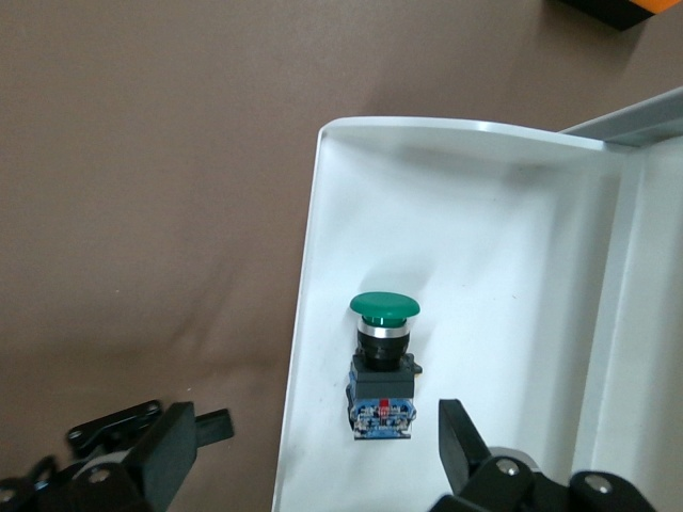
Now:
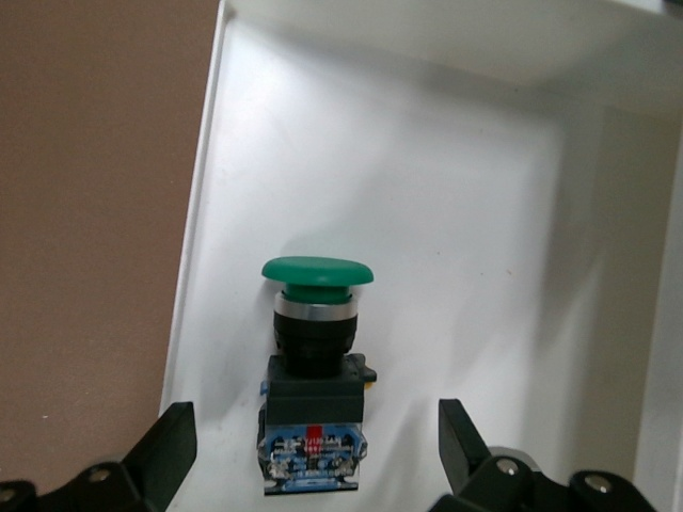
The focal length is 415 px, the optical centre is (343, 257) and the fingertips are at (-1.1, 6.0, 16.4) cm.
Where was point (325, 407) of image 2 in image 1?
[390, 388]
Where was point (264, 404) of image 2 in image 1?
[350, 386]
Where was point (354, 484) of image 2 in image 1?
[408, 435]
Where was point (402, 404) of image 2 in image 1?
[439, 384]
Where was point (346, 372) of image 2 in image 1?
[402, 367]
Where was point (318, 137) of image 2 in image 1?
[382, 210]
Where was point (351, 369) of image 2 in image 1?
[405, 365]
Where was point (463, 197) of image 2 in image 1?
[483, 246]
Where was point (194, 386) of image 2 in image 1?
[305, 374]
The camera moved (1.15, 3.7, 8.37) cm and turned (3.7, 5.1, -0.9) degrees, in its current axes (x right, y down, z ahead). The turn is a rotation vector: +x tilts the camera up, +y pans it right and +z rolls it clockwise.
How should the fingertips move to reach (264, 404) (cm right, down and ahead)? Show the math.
In image 1: (350, 386)
Lens distortion: small
With the camera's turn undone = (350, 386) rotated by (-3.7, -5.1, 0.9) degrees = (310, 416)
Parallax in x = 310 − 264 = 46 px
Pixels from centre = 310 − 343 = -33 px
Depth = (focal length × move right − pixels from centre × move ahead) ÷ parallax = (415 × 1.15 − (-33) × 8.37) ÷ 46 = (477.25 − (-276.21)) ÷ 46 = 753.46 ÷ 46 = 16.4 cm
Right of the camera = (x − centre x) × depth ÷ focal length = (264 − 343) × 16.4 ÷ 415 = -3.1 cm
Down from the camera = (y − centre y) × depth ÷ focal length = (404 − 257) × 16.4 ÷ 415 = 5.8 cm
From the fingertips = (right, down, depth) − fingertips = (-3.1, 5.8, 16.4) − (-1.1, 6.0, 16.4) = (-2.0, -0.2, 0.0) cm
Would closing now pinch that exact spot? maybe
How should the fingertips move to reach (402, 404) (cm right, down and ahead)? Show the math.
In image 1: (439, 384)
Lens distortion: small
With the camera's turn undone = (439, 384) rotated by (-3.7, -5.1, 0.9) degrees = (400, 413)
Parallax in y = 413 − 404 = 9 px, too small to triangulate
Depth ≈ 17.8 cm
Right of the camera = (x − centre x) × depth ÷ focal length = (402 − 343) × 17.8 ÷ 415 = 2.5 cm
Down from the camera = (y − centre y) × depth ÷ focal length = (404 − 257) × 17.8 ÷ 415 = 6.3 cm
From the fingertips = (right, down, depth) − fingertips = (2.5, 6.3, 17.8) − (-1.1, 6.0, 16.4) = (3.6, 0.3, 1.4) cm
Would closing now pinch that exact spot? maybe
